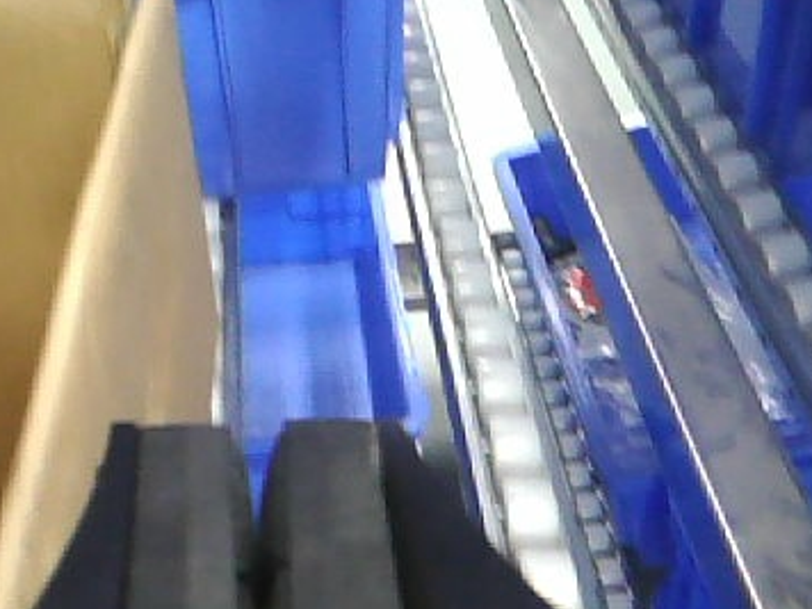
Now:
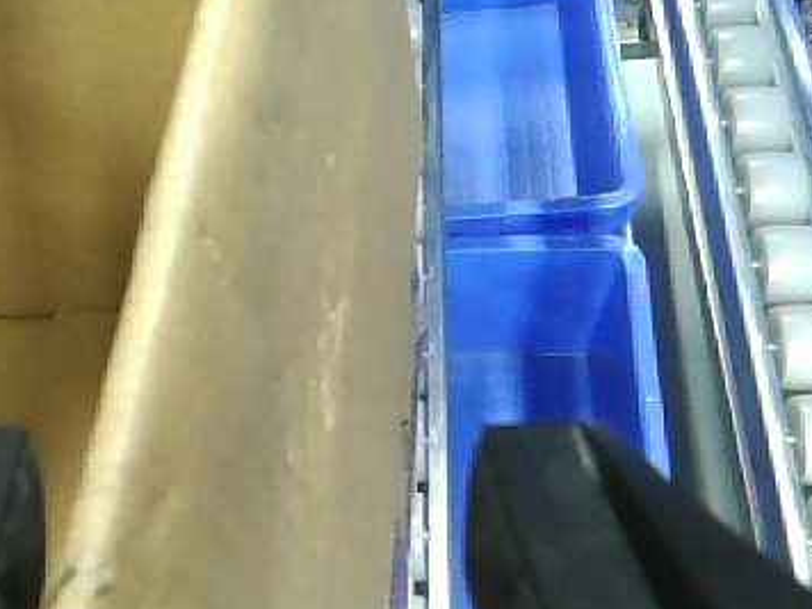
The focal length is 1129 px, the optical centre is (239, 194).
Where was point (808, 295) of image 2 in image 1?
[523, 469]
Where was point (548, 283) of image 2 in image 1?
hidden
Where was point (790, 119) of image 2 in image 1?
[509, 333]
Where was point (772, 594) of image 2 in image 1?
on the gripper
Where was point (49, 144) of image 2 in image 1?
out of view
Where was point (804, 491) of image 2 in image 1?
out of view
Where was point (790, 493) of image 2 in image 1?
out of view
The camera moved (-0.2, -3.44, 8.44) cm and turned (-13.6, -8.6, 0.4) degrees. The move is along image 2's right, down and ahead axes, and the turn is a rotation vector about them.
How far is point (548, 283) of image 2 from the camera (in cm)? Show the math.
Same point in image 1: hidden, so can't triangulate
Estimated depth ≈ 89.3 cm
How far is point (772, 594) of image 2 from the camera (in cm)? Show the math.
Same point in image 1: it moves with the camera, so can't triangulate
Estimated depth ≈ 7.9 cm
